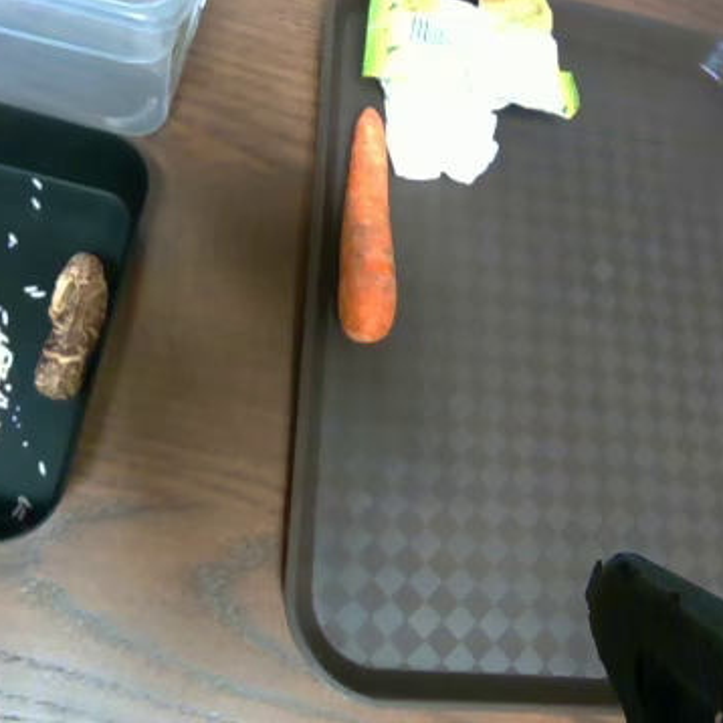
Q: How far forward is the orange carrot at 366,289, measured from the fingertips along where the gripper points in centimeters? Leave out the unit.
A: 22.8
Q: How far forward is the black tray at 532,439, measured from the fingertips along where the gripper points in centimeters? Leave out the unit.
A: 21.9
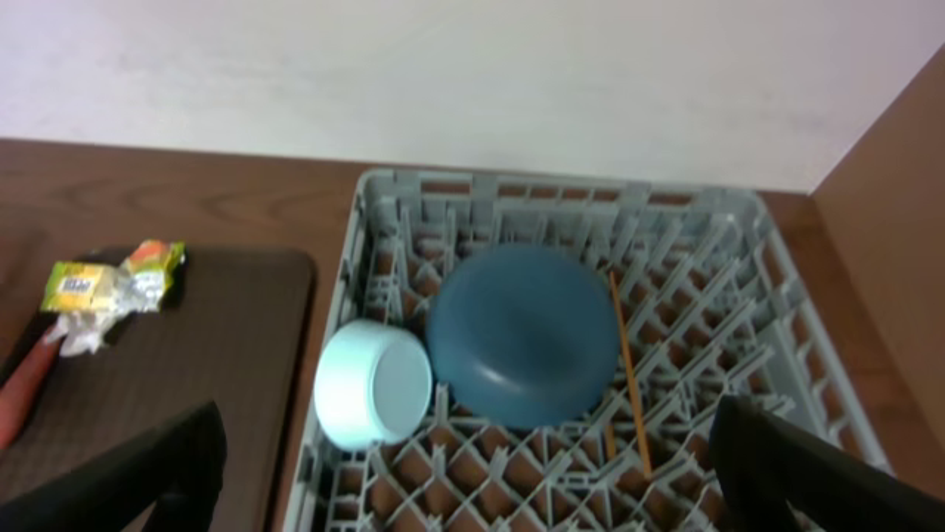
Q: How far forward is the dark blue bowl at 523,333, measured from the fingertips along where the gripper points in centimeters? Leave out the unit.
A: 31.0
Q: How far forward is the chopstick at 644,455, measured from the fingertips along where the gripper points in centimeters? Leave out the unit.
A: 27.4
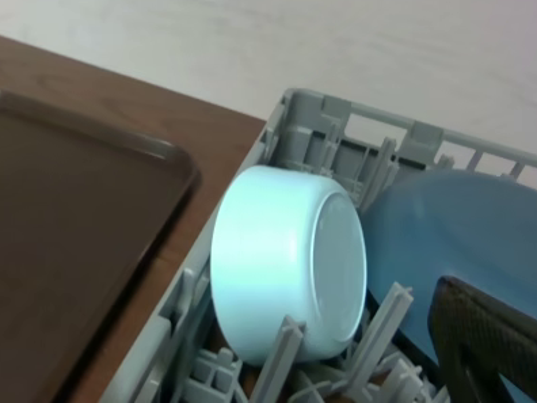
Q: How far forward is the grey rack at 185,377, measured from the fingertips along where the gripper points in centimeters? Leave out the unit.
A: 10.4
